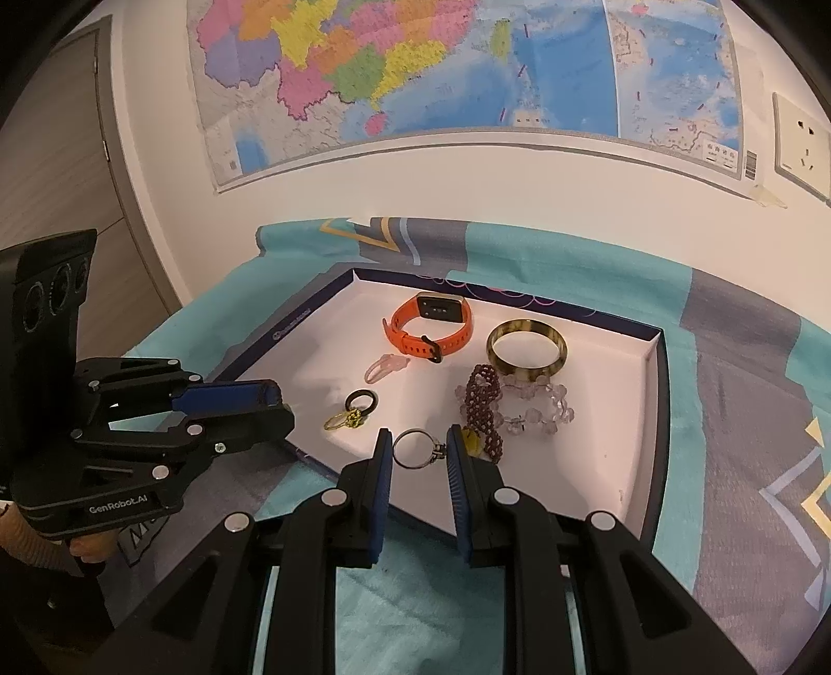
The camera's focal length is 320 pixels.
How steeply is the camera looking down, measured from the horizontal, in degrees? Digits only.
38
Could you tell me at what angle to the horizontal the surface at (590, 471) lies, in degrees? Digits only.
0
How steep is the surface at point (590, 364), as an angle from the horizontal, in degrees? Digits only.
0
